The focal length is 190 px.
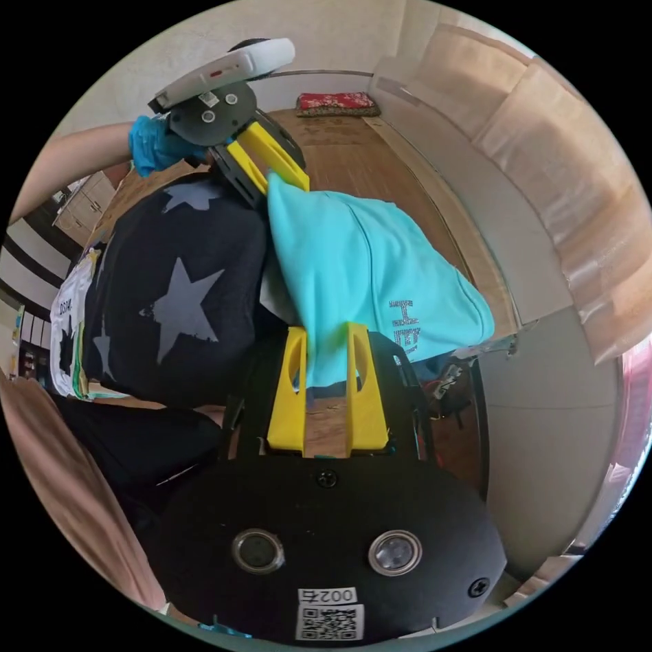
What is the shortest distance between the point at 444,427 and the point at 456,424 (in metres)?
0.09

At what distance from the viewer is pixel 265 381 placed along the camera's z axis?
79 mm

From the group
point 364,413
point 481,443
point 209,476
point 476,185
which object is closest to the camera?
point 209,476

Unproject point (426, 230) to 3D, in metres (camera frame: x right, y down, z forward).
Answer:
(0.360, -0.343, 0.588)

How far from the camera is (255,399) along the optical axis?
72mm

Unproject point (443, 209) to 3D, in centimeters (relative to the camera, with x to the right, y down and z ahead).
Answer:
(47.8, -47.9, 61.9)

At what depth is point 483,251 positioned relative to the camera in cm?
57.3

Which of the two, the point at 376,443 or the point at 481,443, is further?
the point at 481,443

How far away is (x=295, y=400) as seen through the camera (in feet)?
0.24

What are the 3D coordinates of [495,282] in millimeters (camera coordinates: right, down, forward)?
(635, -168, 545)

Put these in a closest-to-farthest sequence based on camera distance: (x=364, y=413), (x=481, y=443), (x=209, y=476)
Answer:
(x=209, y=476), (x=364, y=413), (x=481, y=443)

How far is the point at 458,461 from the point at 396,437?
57.42 inches

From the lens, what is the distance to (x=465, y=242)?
1.901ft

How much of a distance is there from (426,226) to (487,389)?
1.02 metres

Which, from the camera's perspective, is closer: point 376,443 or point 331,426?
point 376,443

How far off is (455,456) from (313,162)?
183.9 centimetres

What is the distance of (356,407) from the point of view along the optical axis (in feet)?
0.23

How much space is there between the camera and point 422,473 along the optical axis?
43mm

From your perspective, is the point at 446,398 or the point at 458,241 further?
the point at 446,398

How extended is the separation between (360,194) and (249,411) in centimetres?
79.8

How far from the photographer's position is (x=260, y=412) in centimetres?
6.7

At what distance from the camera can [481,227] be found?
591 mm
